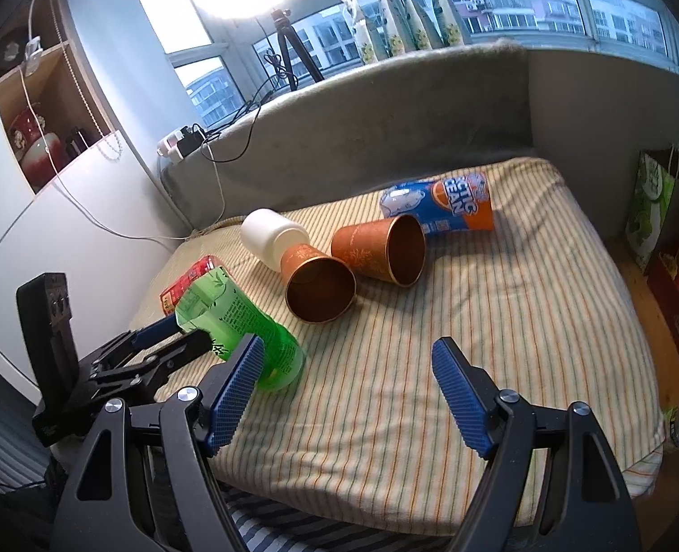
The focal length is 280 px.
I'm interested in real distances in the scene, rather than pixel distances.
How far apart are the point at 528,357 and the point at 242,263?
16.80 inches

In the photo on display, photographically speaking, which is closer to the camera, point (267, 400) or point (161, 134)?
point (267, 400)

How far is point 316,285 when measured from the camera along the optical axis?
311 millimetres

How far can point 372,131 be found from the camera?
1.377ft

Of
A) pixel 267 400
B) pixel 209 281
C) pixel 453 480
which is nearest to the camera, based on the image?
pixel 453 480

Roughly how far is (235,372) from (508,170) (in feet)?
1.336

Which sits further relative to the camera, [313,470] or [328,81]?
[328,81]

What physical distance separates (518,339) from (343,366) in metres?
0.154

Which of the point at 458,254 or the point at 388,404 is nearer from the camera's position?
the point at 388,404

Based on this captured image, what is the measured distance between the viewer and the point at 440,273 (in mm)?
271

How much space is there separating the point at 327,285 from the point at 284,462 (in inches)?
7.43

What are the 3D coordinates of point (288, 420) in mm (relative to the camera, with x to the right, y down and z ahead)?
(-47, 131, 223)

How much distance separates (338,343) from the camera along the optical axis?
0.262 m

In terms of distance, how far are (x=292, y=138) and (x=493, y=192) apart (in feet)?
1.165

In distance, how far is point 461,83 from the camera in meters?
0.320

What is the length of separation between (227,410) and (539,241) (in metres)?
0.305

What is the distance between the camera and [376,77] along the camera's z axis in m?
0.350

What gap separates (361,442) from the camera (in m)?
0.186

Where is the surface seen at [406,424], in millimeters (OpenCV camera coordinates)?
(50, 112, 183)

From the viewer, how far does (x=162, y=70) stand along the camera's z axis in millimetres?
572

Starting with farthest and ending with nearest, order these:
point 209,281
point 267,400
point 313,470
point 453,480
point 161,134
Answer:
point 161,134 > point 267,400 > point 209,281 > point 313,470 > point 453,480

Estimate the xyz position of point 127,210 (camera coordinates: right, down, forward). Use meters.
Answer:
(-0.555, -0.165, 0.551)

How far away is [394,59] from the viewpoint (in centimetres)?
33.3
